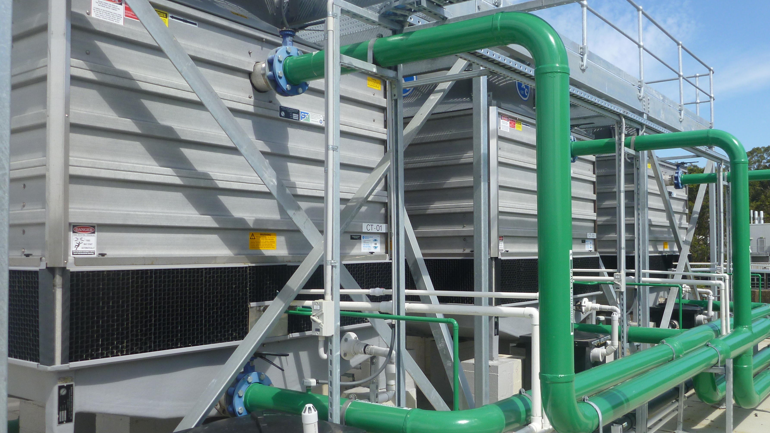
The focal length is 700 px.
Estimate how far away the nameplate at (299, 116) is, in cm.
456.8
